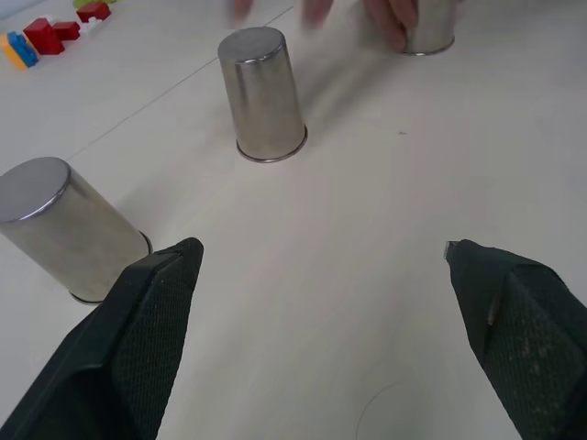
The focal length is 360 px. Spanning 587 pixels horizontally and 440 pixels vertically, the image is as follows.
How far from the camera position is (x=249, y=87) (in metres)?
0.242

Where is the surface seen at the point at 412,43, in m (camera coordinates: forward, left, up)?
(0.336, -0.110, 0.166)

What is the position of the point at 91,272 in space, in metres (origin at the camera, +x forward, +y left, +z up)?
(0.218, 0.124, -0.032)

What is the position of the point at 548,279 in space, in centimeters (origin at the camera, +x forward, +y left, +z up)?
(6.9, -4.9, -1.1)

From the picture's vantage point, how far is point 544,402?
0.062 m

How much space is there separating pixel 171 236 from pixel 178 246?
0.168m

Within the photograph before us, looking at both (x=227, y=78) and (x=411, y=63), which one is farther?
(x=411, y=63)

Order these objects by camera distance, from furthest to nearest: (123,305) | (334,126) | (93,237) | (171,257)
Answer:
(334,126) > (93,237) > (171,257) > (123,305)

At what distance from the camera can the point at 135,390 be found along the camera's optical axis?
0.061m

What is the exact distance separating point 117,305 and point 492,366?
0.254 feet

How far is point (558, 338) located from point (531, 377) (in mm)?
11

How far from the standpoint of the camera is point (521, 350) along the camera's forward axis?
2.67 inches

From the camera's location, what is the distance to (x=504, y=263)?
0.075 meters

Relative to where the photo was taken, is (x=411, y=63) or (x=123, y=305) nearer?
(x=123, y=305)

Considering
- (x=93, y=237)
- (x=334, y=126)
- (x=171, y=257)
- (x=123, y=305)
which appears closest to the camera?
(x=123, y=305)

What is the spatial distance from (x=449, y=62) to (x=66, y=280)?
349 mm

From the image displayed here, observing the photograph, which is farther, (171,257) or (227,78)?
(227,78)

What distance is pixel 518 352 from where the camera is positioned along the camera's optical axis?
68 mm

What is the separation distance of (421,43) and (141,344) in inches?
14.12

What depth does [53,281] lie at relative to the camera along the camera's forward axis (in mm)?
246

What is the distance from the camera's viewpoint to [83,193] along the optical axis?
0.196 metres

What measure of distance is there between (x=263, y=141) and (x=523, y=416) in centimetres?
23.9

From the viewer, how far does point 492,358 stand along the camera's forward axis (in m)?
0.077
